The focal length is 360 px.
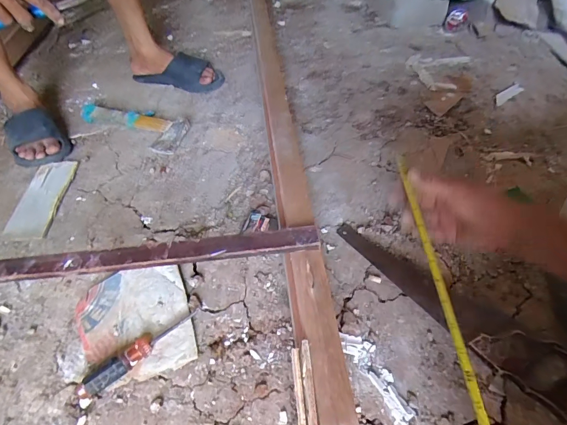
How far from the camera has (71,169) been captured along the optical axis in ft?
2.678

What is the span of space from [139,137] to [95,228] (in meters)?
0.278

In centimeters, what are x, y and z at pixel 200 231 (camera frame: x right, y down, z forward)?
(-16.2, 3.7, 70.3)

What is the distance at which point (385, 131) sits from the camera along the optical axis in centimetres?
89.0

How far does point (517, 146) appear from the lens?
32.28 inches

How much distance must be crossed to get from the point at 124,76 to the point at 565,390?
1.216 m

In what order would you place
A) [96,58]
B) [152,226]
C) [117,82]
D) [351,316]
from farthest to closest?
[96,58] → [117,82] → [152,226] → [351,316]

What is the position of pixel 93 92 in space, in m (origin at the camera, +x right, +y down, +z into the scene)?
(-0.549, -0.346, 1.036)

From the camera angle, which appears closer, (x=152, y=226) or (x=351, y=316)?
(x=351, y=316)

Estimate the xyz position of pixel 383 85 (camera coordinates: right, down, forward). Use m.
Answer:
(0.284, -0.363, 1.022)

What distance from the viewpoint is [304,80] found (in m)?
1.052

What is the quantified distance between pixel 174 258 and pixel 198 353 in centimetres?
15.9

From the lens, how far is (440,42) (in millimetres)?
1204

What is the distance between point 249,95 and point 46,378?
789mm

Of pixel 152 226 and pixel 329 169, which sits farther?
pixel 329 169

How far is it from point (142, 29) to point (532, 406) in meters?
1.124

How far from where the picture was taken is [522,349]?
20.26 inches

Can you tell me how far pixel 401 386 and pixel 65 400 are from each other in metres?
0.485

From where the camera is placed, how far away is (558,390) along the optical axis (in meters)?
0.476

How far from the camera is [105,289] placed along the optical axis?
615mm

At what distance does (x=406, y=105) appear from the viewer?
96.3 centimetres

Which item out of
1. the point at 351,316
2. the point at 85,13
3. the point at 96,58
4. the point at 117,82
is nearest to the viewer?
the point at 351,316
